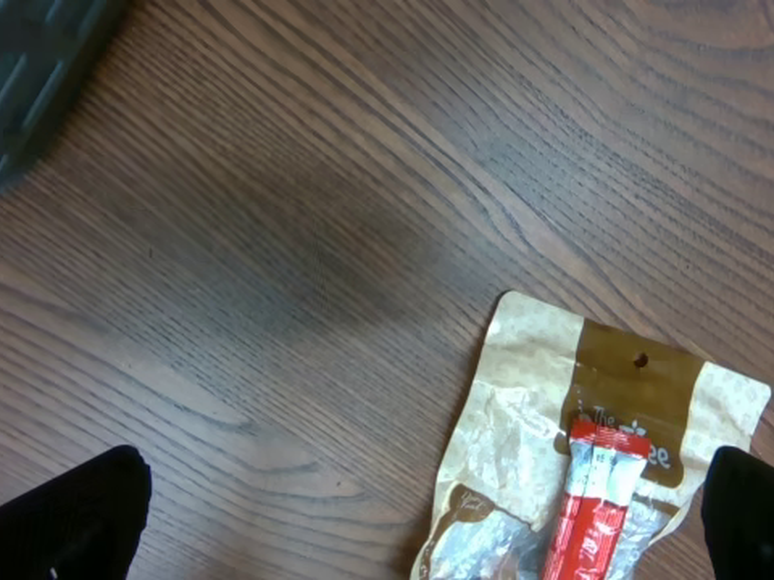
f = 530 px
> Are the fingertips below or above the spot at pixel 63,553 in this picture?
above
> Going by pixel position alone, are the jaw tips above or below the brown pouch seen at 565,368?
below
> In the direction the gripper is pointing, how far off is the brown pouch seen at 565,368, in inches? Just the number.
5
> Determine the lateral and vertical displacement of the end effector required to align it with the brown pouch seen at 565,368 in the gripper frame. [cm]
7 to the right; 7 down
